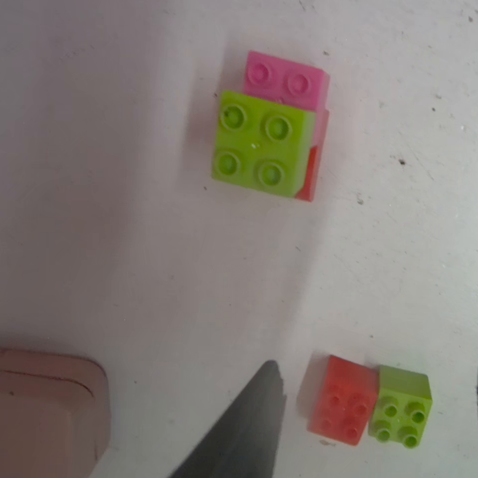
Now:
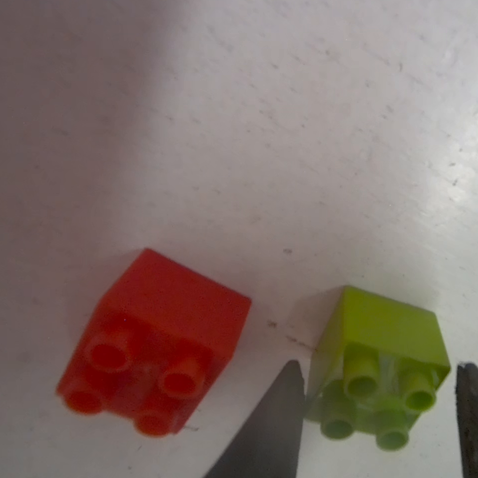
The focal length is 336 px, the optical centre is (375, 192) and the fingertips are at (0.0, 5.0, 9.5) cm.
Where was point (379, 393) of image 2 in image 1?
[399, 413]
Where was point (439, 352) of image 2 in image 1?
[427, 394]
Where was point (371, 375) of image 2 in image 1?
[394, 406]
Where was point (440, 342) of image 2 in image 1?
[428, 390]
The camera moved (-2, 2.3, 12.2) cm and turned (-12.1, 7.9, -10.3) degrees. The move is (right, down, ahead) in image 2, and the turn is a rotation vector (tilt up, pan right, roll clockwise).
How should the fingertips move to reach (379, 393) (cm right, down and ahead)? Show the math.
Match in image 1: (399, 413)
Lens distortion: small, but non-square pixels can throw off triangulation
Estimated depth ≈ 8.7 cm
Right of the camera ≈ 0.1 cm
Down from the camera ≈ 4.9 cm
From the fingertips = (right, down, depth) - fingertips = (0.1, 4.9, 8.7) - (0.0, 5.0, 9.5) = (0.1, -0.1, -0.8) cm
Is that point where the fingertips would close? yes
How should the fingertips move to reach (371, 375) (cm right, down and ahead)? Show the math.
Match in image 1: (394, 406)
Lens distortion: small, but non-square pixels can throw off triangulation
Estimated depth ≈ 8.1 cm
Right of the camera ≈ -0.1 cm
Down from the camera ≈ 4.1 cm
From the fingertips = (right, down, depth) - fingertips = (-0.1, 4.1, 8.1) - (0.0, 5.0, 9.5) = (-0.1, -0.9, -1.4) cm
Is that point where the fingertips would close? maybe
